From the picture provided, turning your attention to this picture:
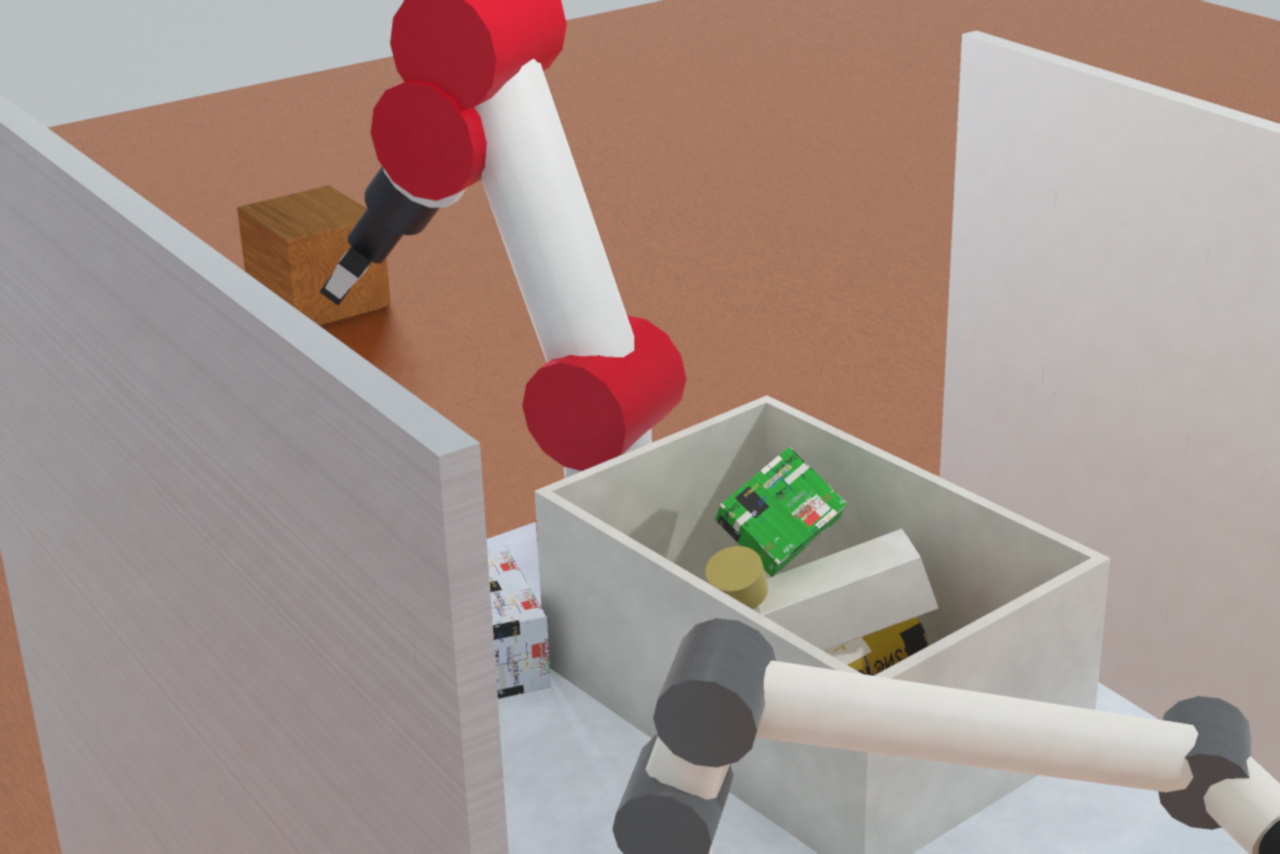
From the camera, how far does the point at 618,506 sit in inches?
65.37

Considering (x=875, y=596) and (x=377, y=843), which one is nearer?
(x=377, y=843)

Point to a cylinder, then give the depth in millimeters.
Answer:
(738, 575), 1553 millimeters

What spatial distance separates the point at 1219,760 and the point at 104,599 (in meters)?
0.76

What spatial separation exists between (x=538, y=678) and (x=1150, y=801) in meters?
0.50

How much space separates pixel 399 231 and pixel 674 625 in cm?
50.2

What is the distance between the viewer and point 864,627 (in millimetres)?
1547

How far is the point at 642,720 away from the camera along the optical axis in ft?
5.20

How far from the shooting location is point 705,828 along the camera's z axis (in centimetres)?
117.4

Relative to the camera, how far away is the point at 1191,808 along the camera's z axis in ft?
4.27

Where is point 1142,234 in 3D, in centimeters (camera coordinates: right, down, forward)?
(48.0, -18.4, 187.5)

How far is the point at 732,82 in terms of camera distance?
239.30 inches

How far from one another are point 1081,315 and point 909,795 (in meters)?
0.72

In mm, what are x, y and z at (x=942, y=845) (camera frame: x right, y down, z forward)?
(225, 311, 1456)

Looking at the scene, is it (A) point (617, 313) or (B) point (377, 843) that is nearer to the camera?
(B) point (377, 843)

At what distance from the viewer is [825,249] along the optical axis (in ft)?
15.88

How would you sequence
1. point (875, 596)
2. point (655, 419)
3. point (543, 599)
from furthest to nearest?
point (655, 419) > point (543, 599) > point (875, 596)

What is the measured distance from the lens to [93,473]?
1292 millimetres
